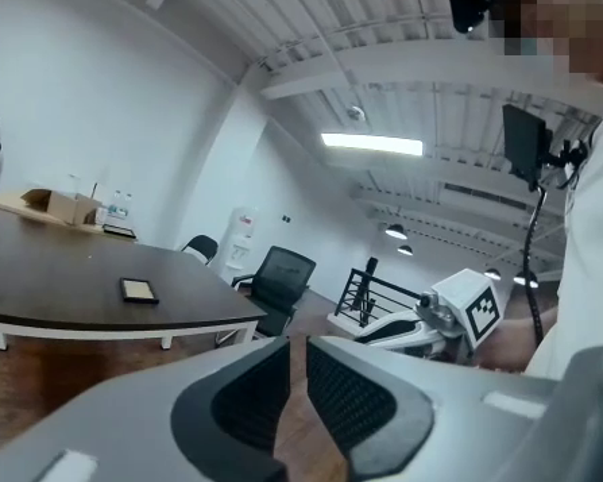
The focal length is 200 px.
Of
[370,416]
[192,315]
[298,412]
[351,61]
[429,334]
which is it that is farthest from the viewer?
[351,61]

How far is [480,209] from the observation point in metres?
2.522

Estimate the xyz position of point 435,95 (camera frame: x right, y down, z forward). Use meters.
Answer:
(1.236, -1.363, 1.450)

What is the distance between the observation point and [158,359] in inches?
40.63

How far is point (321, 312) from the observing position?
10.841 feet

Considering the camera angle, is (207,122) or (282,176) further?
(282,176)

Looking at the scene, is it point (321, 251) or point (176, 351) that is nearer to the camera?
point (176, 351)

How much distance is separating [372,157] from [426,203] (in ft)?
5.257

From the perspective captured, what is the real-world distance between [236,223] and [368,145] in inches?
65.96

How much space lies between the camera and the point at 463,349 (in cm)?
18.2

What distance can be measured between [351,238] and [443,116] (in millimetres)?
3380

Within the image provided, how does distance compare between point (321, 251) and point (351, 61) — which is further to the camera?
point (321, 251)

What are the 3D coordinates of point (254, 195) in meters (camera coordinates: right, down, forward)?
(-0.620, -0.604, 2.604)

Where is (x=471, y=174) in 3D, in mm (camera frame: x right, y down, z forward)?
(2139, -842, 2056)

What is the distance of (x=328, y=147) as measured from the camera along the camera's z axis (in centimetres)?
326.2

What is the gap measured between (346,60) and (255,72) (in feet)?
3.642

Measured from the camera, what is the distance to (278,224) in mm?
3071

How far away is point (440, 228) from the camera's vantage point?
389.1 centimetres

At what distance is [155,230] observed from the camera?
1.795 meters

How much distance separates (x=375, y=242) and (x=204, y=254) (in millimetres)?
3914

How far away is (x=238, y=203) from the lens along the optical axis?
246.0 cm

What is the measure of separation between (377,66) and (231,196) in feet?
6.013

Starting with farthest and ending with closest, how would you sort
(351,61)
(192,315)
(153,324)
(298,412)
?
(351,61)
(298,412)
(192,315)
(153,324)
